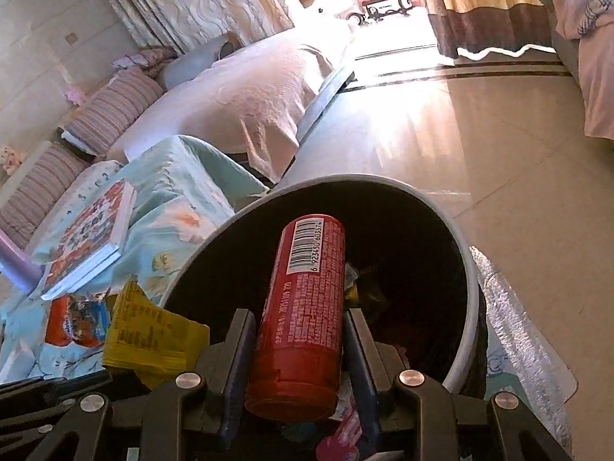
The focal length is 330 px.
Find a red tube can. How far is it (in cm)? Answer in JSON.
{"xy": [296, 366], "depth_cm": 9.6}
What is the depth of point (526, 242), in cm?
61.9
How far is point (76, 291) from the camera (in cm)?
36.1
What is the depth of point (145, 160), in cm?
58.9
